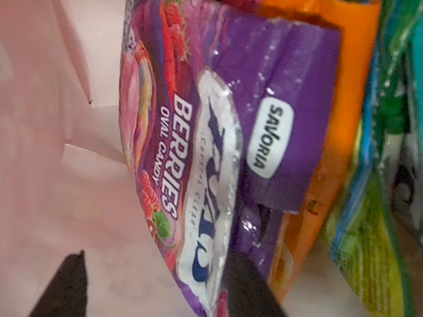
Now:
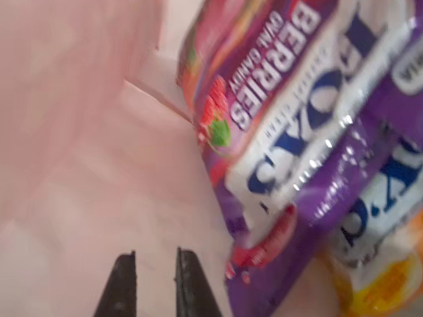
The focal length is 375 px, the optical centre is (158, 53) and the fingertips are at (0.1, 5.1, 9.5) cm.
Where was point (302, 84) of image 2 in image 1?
[199, 171]
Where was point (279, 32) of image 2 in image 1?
[171, 122]
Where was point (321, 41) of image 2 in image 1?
[199, 129]
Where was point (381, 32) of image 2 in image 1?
[223, 130]
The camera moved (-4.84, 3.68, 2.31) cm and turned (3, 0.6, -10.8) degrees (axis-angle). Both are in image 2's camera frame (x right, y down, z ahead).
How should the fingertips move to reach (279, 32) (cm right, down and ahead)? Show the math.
Match in image 1: (171, 122)
Lens distortion: small
With the camera's turn undone = (171, 122) rotated by (-3, -0.6, 10.8) degrees = (152, 143)
Shift in x = 152 - 279 = -127 px
Pixels from centre = 152 - 158 = -6 px
Depth = (focal length · move right - pixels from centre · move ahead) / shift = (375 · (-4.84) - (-6) · 2.31) / (-127) = (-1815 - (-13.86)) / (-127) = -1801.14 / (-127) = 14.2 cm
Right of the camera = (x - centre x) · depth / focal length = (279 - 158) · 14.2 / 375 = 4.6 cm
Down from the camera = (y - centre y) · depth / focal length = (32 - 53) · 14.2 / 375 = -0.8 cm
Offset = (right, down, depth) - fingertips = (4.6, -0.8, 14.2) - (0.1, 5.1, 9.5) = (4.5, -5.9, 4.7) cm
Would closing now pinch that exact spot? no
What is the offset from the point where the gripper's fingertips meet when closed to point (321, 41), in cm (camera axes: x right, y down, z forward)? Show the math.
Match in image 1: (199, 129)
Lens distortion: small
With the camera's turn undone = (199, 129) rotated by (-3, -0.6, 10.8) degrees = (179, 156)
Shift in x = 179 - 321 = -142 px
Pixels from centre = 179 - 158 = 21 px
Depth = (focal length · move right - pixels from centre · move ahead) / shift = (375 · (-4.84) - 21 · 2.31) / (-142) = (-1815 - 48.51) / (-142) = -1863.51 / (-142) = 13.1 cm
Right of the camera = (x - centre x) · depth / focal length = (321 - 158) · 13.1 / 375 = 5.7 cm
Down from the camera = (y - centre y) · depth / focal length = (41 - 53) · 13.1 / 375 = -0.4 cm
Offset = (right, down, depth) - fingertips = (5.7, -0.4, 13.1) - (0.1, 5.1, 9.5) = (5.6, -5.5, 3.6) cm
Would closing now pinch that exact spot? no
